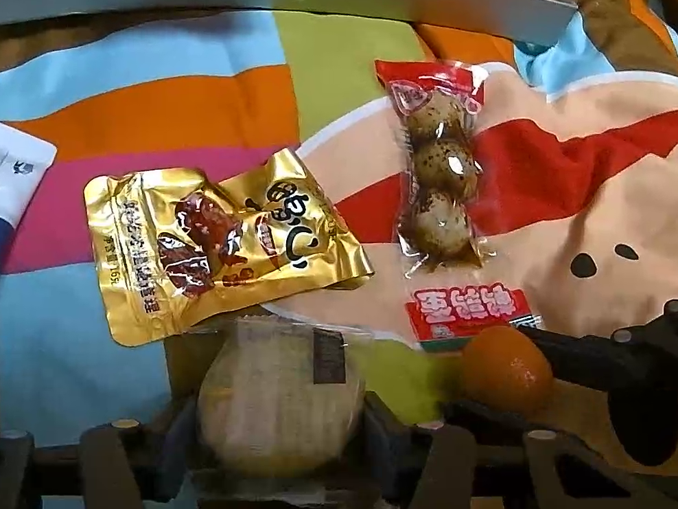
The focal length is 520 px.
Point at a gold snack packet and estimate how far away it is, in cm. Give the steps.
Position in the image: (186, 249)
Endpoints: (96, 267), (330, 202)
Apparent size = √((330 - 96)² + (267 - 202)²) = 243 px
True size ≈ 9.5 cm
Depth = focal length × true size / apparent size = 520 × 9.5 / 243 = 20.3 cm
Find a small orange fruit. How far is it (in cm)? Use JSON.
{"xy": [506, 372], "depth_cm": 16.4}
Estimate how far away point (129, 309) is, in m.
0.17
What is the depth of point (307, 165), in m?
0.22
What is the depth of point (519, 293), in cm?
21.5
